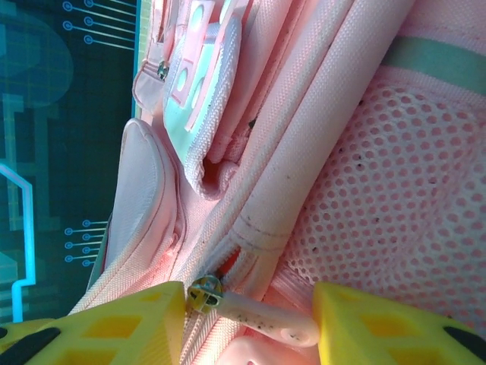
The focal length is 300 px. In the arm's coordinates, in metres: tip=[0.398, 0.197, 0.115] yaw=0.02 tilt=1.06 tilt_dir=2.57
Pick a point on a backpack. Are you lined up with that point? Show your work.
Backpack: pixel (302, 144)
Going straight down, the gripper lands at: (248, 296)
Error right in the image: about 0.020 m
Error up in the image: about 0.045 m
Image right, in the arm's axes = (cos(yaw), sin(yaw)) = (cos(0.02), sin(0.02)) = (1.000, 0.020)
Image up, in the arm's axes = (-sin(yaw), cos(yaw)) = (-0.020, 1.000)
Move = error right * image right + error up * image up = 0.020 * (1.000, 0.020) + 0.045 * (-0.020, 1.000) = (0.019, 0.045) m
Target = tip + move = (0.398, 0.197) + (0.019, 0.045) = (0.417, 0.242) m
Length of the move = sqrt(0.019^2 + 0.045^2) = 0.049 m
Lined up (within 0.02 m)? 0.049 >= 0.02, so no
